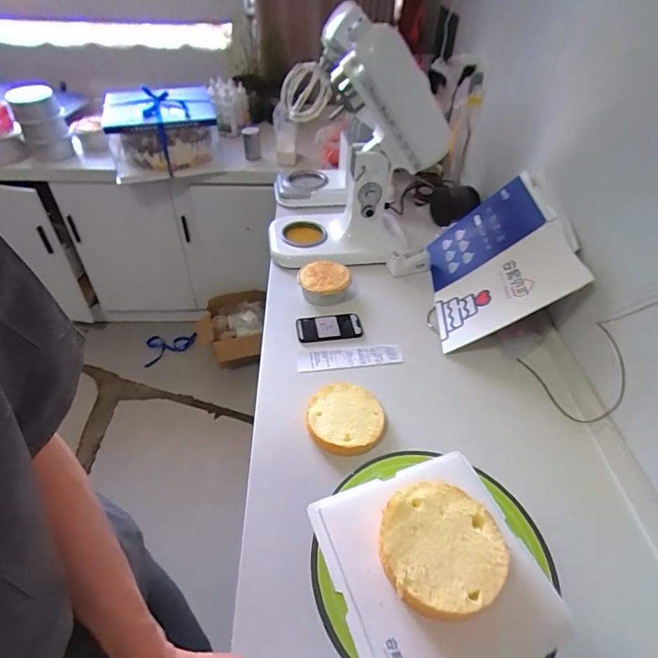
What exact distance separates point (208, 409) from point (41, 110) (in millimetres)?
1204

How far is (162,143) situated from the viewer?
143.0cm

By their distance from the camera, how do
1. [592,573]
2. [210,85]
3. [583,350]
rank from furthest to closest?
[210,85], [583,350], [592,573]

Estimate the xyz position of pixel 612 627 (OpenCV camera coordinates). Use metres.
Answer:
(0.443, 0.466, 0.670)

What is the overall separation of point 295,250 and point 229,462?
3.152ft

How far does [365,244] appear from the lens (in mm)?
1152

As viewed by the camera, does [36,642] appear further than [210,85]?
No

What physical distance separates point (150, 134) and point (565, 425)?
1.448 meters

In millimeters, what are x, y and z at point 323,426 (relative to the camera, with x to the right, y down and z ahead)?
(-10, 179, 789)

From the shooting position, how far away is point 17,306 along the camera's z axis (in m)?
0.314

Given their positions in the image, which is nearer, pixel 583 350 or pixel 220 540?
pixel 583 350

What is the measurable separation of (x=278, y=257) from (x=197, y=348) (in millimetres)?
992

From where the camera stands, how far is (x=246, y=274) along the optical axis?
5.953ft

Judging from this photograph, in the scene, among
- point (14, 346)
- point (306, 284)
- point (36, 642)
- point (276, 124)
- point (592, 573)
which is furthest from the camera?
point (276, 124)

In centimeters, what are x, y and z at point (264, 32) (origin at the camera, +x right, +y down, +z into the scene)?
(-24.2, -112.2, 162.6)

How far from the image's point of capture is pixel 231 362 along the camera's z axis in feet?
5.902

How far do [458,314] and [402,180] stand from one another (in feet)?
2.286

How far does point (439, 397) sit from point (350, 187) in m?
0.768

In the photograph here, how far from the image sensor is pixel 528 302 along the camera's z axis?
34.61 inches

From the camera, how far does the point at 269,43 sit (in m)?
1.614

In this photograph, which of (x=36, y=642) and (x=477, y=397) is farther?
(x=477, y=397)

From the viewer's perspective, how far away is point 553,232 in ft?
2.929

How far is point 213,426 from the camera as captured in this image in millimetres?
1736
